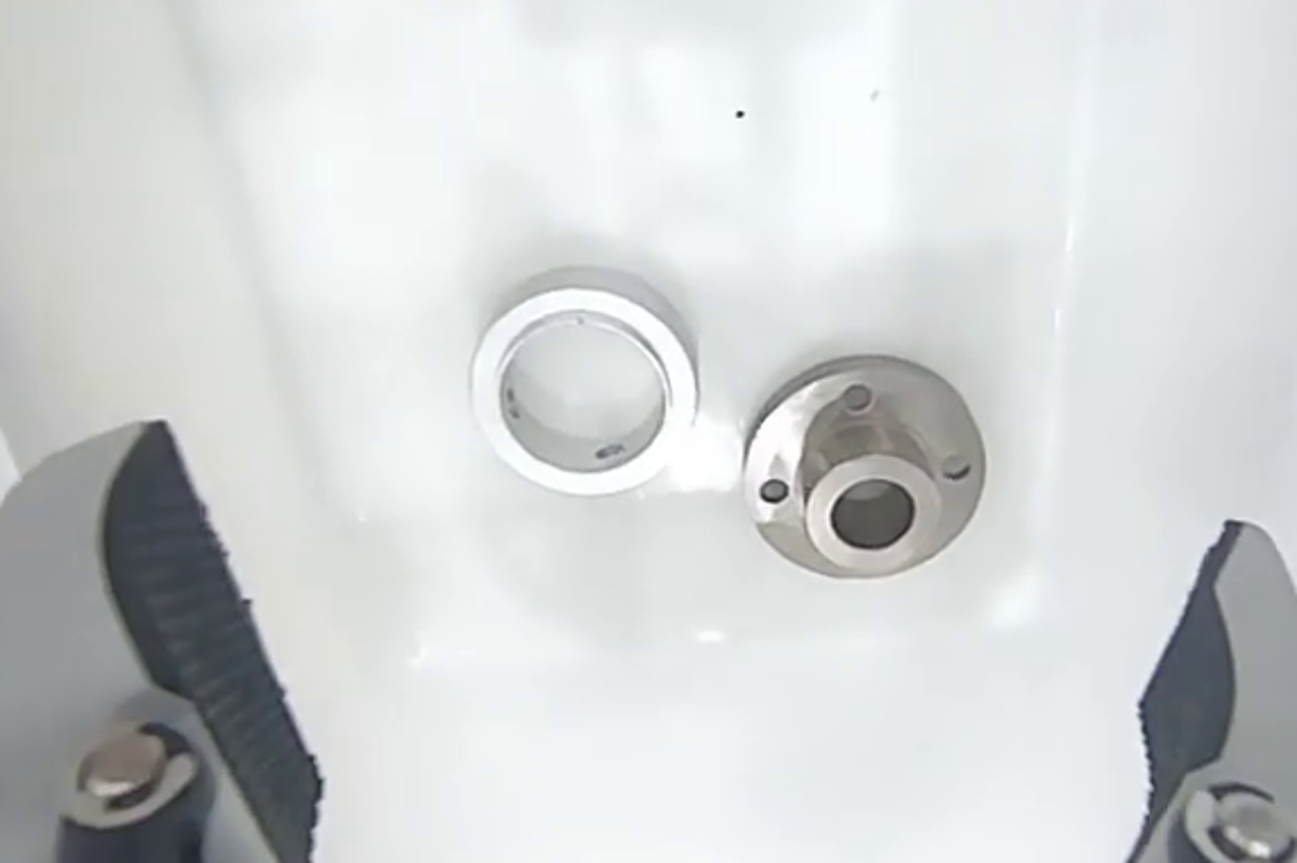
Find the true width of the round metal flange at (868, 453).
Approximately 0.054m.
